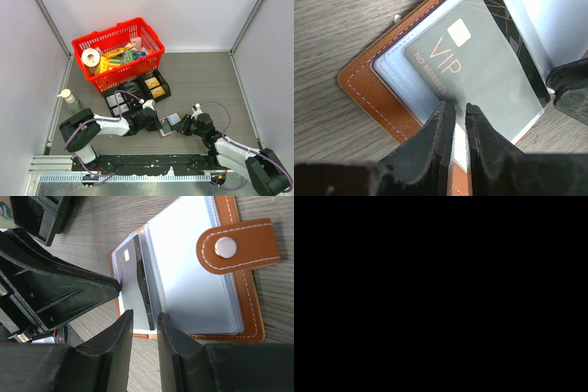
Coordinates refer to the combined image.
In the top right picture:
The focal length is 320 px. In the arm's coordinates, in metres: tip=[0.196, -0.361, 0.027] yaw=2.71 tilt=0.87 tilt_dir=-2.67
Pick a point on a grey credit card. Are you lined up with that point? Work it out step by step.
Grey credit card: at (465, 71)
Spot straight below the gripper: (442, 103)
Error right in the picture ≈ 0.007 m
Error up in the picture ≈ 0.019 m
Picture right, in the arm's axes = (cos(yaw), sin(yaw)) = (cos(2.71), sin(2.71)) = (-0.908, 0.418)
Picture up, in the arm's axes = (-sin(yaw), cos(yaw)) = (-0.418, -0.908)
Move = error right · picture right + error up · picture up = 0.007 · (-0.908, 0.418) + 0.019 · (-0.418, -0.908) = (-0.014, -0.014) m
New position = tip + move = (0.196, -0.361) + (-0.014, -0.014) = (0.182, -0.375) m
Distance to move = √((-0.014)² + (-0.014)²) = 0.01980 m
Lined up (within 0.02 m)? 0.01980 < 0.02, so yes
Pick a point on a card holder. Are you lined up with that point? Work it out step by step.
Card holder: at (369, 89)
Spot straight below the gripper: (442, 103)
Error right in the picture ≈ -0.038 m
Error up in the picture ≈ 0.016 m
Picture right, in the arm's axes = (cos(yaw), sin(yaw)) = (cos(2.71), sin(2.71)) = (-0.908, 0.418)
Picture up, in the arm's axes = (-sin(yaw), cos(yaw)) = (-0.418, -0.908)
Move = error right · picture right + error up · picture up = -0.038 · (-0.908, 0.418) + 0.016 · (-0.418, -0.908) = (0.028, -0.030) m
New position = tip + move = (0.196, -0.361) + (0.028, -0.030) = (0.224, -0.391) m
Distance to move = √(0.028² + (-0.030)²) = 0.041 m
Lined up (within 0.02 m)? 0.041 ≥ 0.02, so no
